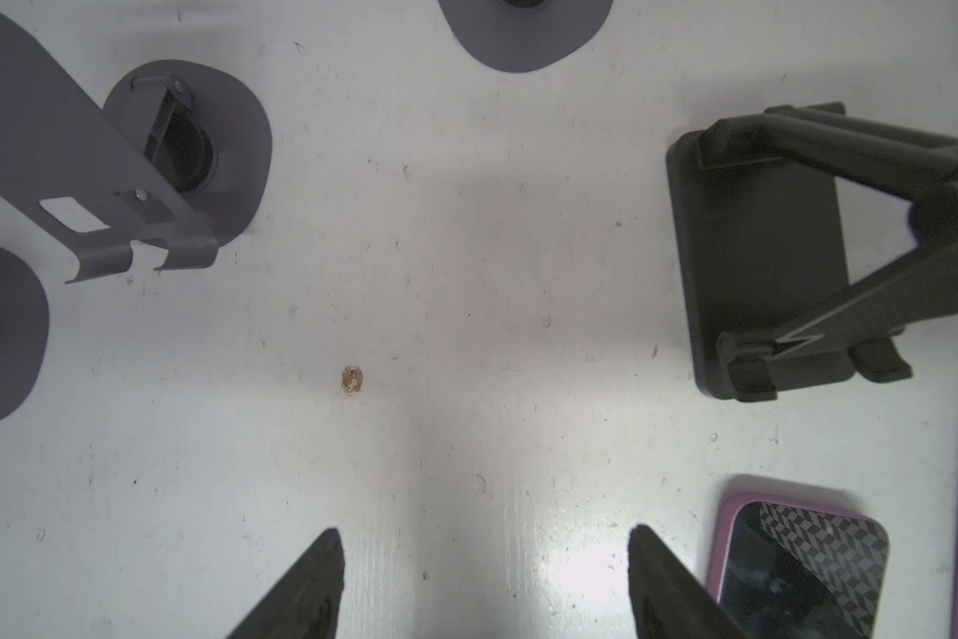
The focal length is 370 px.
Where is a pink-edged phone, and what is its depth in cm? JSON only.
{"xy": [799, 571], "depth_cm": 16.9}
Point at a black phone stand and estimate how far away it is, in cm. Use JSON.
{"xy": [759, 253], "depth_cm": 17.0}
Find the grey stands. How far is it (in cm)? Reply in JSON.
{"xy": [48, 139], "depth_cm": 12.2}
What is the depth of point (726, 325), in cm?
16.9
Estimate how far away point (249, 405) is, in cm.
17.9
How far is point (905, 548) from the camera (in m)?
0.177
